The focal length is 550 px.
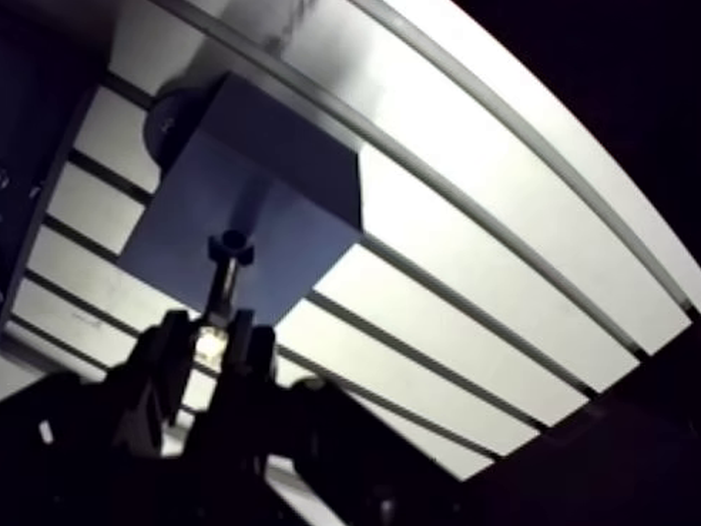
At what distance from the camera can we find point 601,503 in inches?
95.72

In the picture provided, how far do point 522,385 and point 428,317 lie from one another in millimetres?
101

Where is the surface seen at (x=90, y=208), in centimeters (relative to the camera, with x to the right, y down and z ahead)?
(-14.4, -3.1, 27.9)

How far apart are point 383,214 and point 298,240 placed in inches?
3.35

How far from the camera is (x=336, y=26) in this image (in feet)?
0.74

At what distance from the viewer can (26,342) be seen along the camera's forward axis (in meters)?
0.35

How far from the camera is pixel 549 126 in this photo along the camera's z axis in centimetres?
25.3

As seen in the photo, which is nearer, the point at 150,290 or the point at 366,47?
the point at 366,47

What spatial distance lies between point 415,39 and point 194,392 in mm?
277

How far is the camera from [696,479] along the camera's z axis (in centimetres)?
233.5

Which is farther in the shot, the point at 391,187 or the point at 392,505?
the point at 391,187

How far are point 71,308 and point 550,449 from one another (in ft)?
7.27

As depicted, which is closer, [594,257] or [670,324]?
[594,257]

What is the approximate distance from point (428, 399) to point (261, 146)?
0.24 metres

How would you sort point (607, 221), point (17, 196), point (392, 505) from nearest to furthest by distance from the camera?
1. point (392, 505)
2. point (17, 196)
3. point (607, 221)

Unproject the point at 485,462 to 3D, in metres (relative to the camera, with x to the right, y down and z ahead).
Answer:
(0.117, 0.168, 0.433)

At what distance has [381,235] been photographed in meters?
0.29

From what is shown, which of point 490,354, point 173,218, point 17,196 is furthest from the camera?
point 490,354

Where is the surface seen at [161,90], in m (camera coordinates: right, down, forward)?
(-0.089, -0.083, 0.240)

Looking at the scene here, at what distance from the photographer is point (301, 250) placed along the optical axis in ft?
0.69

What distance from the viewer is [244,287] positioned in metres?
0.22

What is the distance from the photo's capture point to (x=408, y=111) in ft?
0.82

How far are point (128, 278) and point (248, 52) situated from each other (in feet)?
0.51
